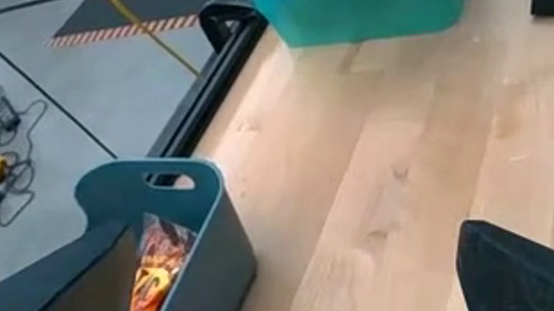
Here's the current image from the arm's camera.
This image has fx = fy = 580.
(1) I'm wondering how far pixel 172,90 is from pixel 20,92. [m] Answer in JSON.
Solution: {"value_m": 1.16}
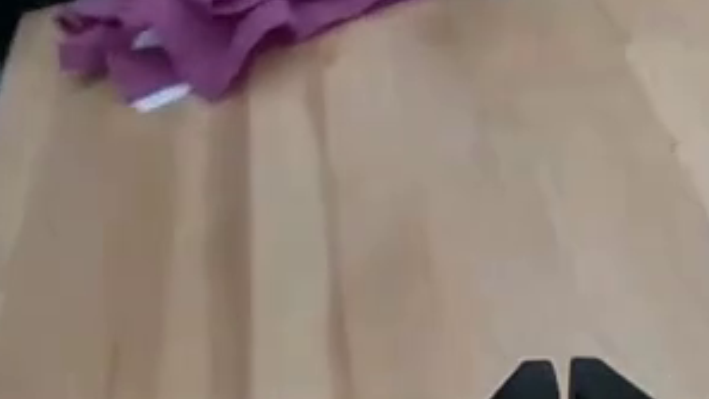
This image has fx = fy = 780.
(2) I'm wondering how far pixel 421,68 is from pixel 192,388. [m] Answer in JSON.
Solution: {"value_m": 0.24}
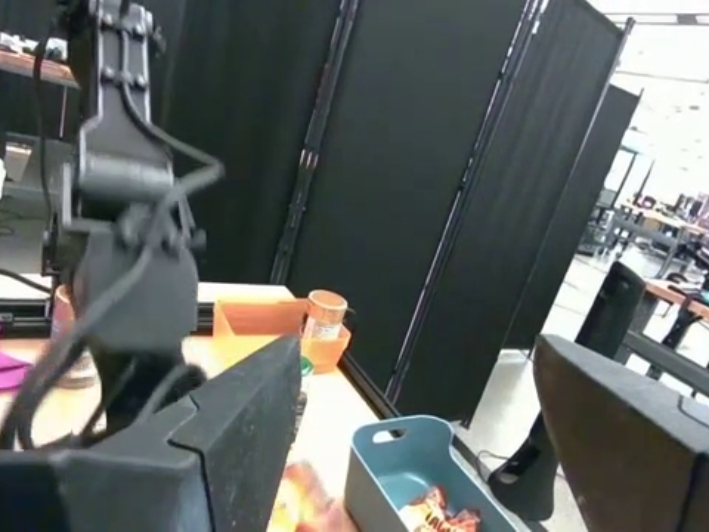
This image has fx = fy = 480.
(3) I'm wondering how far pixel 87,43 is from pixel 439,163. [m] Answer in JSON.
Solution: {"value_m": 1.27}
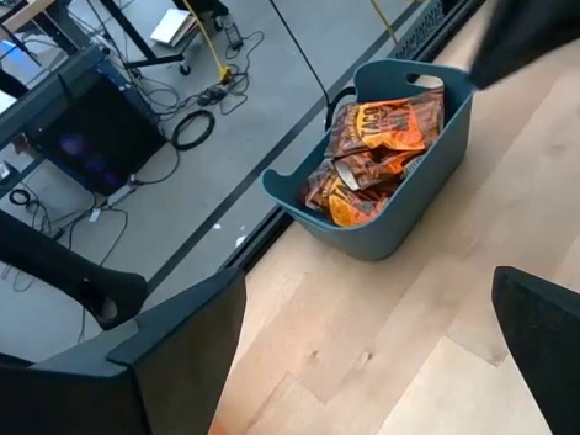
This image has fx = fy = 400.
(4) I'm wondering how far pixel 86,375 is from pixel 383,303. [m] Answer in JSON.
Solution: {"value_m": 0.32}
